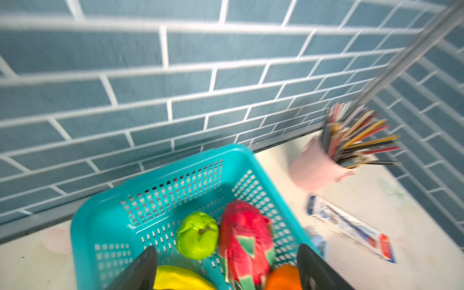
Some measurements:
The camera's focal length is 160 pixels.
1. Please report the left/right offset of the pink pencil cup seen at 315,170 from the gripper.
Right: 0.193 m
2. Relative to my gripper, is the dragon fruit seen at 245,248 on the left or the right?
Right
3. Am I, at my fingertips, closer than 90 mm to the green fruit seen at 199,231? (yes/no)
No
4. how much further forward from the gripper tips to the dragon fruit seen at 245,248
0.085 m
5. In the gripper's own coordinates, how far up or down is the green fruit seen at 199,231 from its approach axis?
Down: 0.115 m
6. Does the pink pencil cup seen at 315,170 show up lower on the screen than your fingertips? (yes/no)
No
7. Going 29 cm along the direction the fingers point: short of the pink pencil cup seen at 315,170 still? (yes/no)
No
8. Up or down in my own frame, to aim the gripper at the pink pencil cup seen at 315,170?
Down
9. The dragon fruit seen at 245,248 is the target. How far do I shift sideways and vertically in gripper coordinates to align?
Right: 0.029 m and down: 0.113 m
